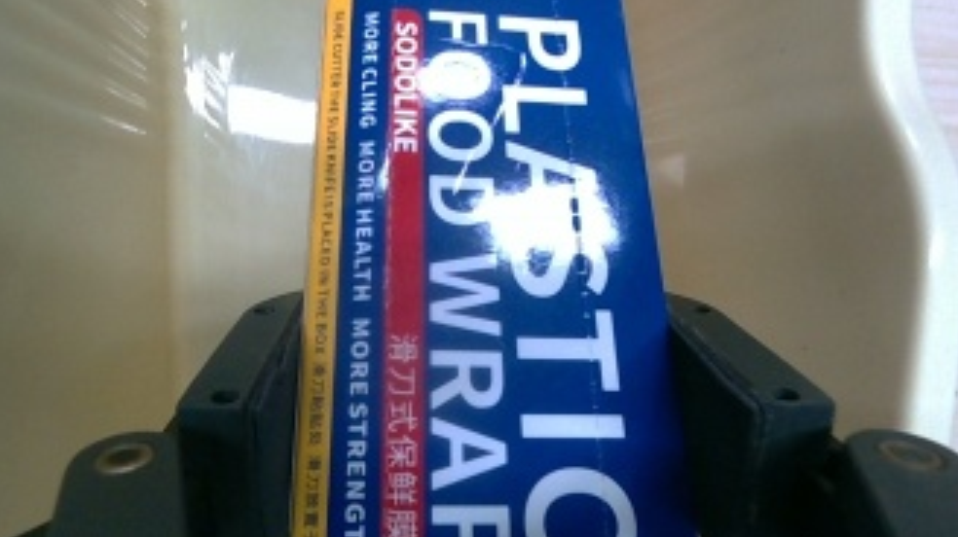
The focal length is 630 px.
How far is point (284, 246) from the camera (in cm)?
22.7
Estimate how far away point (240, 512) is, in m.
0.070
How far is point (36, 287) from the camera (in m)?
0.126
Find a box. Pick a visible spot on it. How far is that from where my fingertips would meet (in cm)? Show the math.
Where the fingertips would meet: at (472, 334), depth ≈ 11.2 cm
Box: at (495, 526), depth ≈ 7.6 cm
Ahead = object depth - fingertip depth = 7.6 - 11.2 = -3.6 cm
Right of the fingertips ≈ -0.1 cm
Down from the fingertips ≈ 2.1 cm
Distance = sqrt(ahead^2 + right^2 + down^2) = sqrt((-3.6)^2 + (-0.1)^2 + 2.1^2) = 4.2 cm
